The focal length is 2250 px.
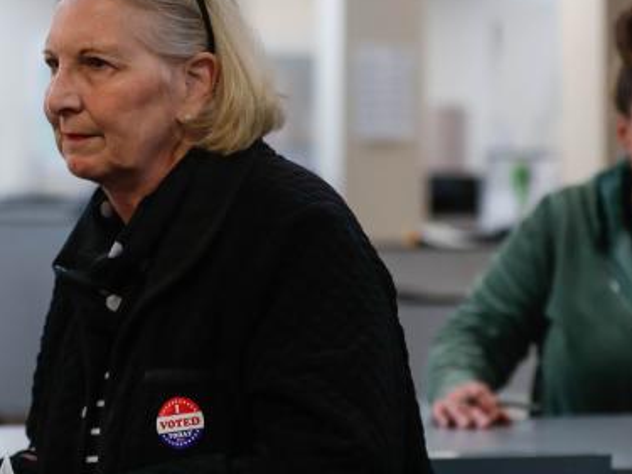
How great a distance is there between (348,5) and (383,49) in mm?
287

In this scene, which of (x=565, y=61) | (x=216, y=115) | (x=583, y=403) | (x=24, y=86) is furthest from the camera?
(x=24, y=86)

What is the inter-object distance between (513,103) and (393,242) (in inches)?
192

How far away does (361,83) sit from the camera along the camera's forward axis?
1125 centimetres

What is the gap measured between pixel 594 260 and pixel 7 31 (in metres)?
13.8

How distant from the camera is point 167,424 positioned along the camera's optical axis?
6.72ft

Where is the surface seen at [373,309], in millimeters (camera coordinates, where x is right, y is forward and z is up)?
(52, 2055, -66)

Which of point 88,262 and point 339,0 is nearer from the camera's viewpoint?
point 88,262

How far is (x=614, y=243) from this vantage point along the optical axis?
3672mm

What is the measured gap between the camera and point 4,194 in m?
17.1

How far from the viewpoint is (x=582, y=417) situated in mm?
3617

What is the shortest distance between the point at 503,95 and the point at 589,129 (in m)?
6.15

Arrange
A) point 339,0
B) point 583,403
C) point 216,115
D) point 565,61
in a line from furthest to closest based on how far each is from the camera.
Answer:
point 339,0
point 565,61
point 583,403
point 216,115

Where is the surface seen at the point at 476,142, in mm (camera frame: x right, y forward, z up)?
(1286, 18108, 759)

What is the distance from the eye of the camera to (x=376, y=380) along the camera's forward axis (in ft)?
6.66

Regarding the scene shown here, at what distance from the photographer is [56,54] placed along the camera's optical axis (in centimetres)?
215

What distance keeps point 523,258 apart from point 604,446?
571 millimetres

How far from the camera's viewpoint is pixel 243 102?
2153 millimetres

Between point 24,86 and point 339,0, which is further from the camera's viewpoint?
point 24,86

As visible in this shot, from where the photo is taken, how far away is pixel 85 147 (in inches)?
84.5

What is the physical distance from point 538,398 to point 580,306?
317 mm

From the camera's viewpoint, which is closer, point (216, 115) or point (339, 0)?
point (216, 115)

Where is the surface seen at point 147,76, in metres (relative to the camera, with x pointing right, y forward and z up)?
(-0.16, 2.13, 0.15)
